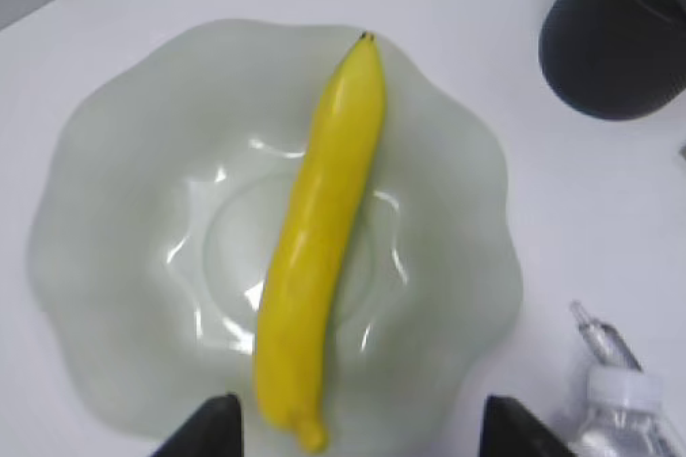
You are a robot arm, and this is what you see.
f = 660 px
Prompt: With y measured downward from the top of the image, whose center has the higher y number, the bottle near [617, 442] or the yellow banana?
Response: the bottle

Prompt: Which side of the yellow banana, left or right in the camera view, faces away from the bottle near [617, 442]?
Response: left

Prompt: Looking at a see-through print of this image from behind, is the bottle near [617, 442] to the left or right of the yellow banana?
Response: left

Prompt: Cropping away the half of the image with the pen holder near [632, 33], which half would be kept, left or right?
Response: left

